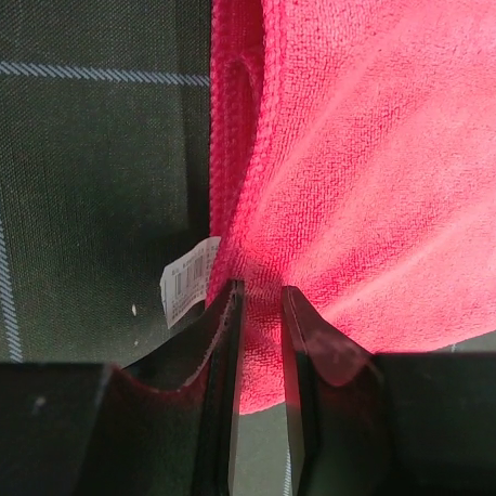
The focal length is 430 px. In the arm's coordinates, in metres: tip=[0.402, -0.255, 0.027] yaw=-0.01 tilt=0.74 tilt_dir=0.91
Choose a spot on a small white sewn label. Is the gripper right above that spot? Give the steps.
Small white sewn label: pixel (184, 282)
Spot straight below the gripper: (261, 292)
Gap right in the image ≈ -0.026 m
Gap up in the image ≈ 0.008 m
Image right, in the arm's axes = (cos(yaw), sin(yaw)) = (cos(-0.01), sin(-0.01)) = (1.000, -0.010)
Image up, in the arm's axes = (-sin(yaw), cos(yaw)) = (0.010, 1.000)
Move = gap right · image right + gap up · image up = -0.026 · (1.000, -0.010) + 0.008 · (0.010, 1.000) = (-0.026, 0.008) m
Target = tip + move = (0.402, -0.255) + (-0.026, 0.008) = (0.376, -0.247) m
Distance to move = √((-0.026)² + 0.008²) = 0.027 m
Lined up (within 0.02 m)? 0.027 ≥ 0.02, so no
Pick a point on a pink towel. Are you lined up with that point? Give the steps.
Pink towel: pixel (415, 129)
Spot straight below the gripper: (261, 292)
Gap right in the image ≈ 0.060 m
Gap up in the image ≈ 0.055 m
Image right, in the arm's axes = (cos(yaw), sin(yaw)) = (cos(-0.01), sin(-0.01)) = (1.000, -0.010)
Image up, in the arm's axes = (-sin(yaw), cos(yaw)) = (0.010, 1.000)
Move = gap right · image right + gap up · image up = 0.060 · (1.000, -0.010) + 0.055 · (0.010, 1.000) = (0.061, 0.054) m
Target = tip + move = (0.402, -0.255) + (0.061, 0.054) = (0.463, -0.201) m
Distance to move = √(0.061² + 0.054²) = 0.081 m
Lined up (within 0.02 m)? 0.081 ≥ 0.02, so no
